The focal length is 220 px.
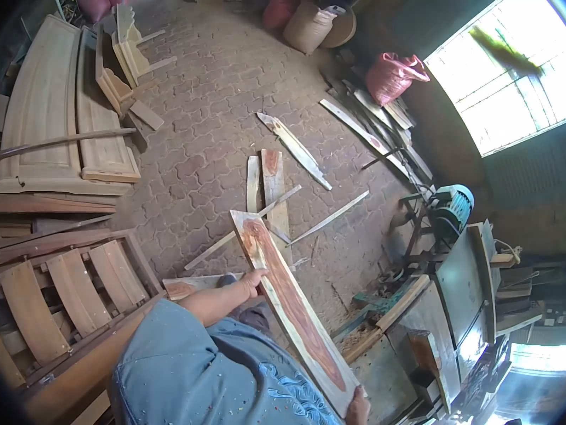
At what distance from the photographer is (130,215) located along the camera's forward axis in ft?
3.982

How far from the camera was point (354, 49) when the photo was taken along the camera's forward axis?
5.648 feet

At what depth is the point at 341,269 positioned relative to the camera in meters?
1.510

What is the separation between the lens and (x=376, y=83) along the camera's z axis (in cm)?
151.4

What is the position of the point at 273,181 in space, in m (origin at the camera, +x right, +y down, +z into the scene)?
(-0.065, -0.209, 1.448)

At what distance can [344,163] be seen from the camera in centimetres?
165.5

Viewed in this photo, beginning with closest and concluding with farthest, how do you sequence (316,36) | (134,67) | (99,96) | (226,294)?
(226,294) → (99,96) → (134,67) → (316,36)

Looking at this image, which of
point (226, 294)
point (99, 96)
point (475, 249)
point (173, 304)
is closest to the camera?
point (173, 304)

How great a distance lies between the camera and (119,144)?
1.112 metres

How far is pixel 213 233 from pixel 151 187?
538 mm

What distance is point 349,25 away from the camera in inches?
58.01

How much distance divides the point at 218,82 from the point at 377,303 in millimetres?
2000

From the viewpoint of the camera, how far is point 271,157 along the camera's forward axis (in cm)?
148.2

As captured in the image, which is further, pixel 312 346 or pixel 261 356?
pixel 312 346

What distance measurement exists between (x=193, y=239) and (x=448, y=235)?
171.8cm

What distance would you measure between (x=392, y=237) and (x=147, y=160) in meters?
1.980

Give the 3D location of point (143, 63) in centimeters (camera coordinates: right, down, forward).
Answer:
(-122.5, -127.3, 126.4)

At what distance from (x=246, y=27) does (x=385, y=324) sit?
271.4 centimetres

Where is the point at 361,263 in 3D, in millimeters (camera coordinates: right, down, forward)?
(599, 396, 1571)

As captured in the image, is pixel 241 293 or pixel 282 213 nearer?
pixel 241 293

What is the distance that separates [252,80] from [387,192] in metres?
1.517

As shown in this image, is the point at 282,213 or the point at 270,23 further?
the point at 270,23

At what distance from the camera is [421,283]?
0.705 m
